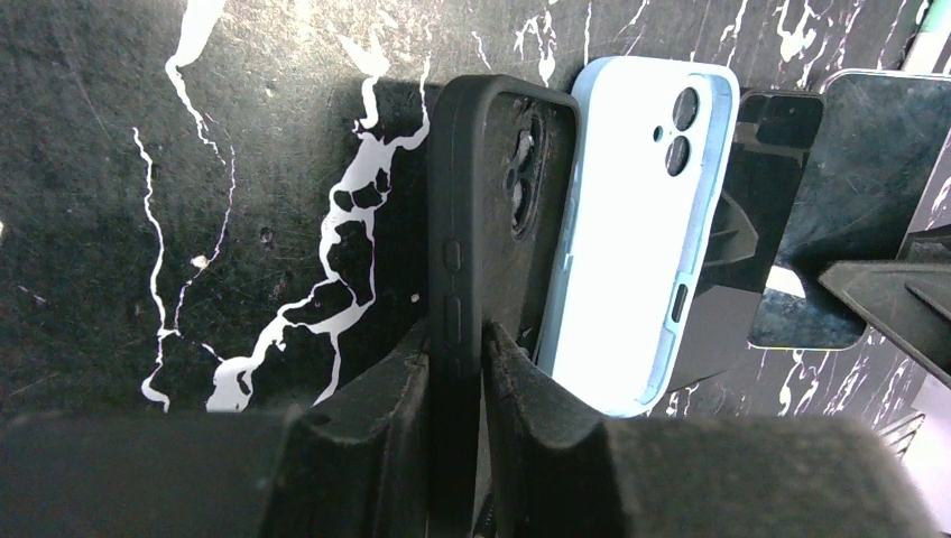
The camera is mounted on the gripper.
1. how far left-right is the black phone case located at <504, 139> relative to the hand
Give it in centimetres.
1.3 centimetres to the right
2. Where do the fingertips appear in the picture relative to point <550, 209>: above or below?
Below
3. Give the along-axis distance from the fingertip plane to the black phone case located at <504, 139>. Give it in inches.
About 1.2 inches
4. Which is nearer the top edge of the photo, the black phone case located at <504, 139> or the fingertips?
The black phone case located at <504, 139>
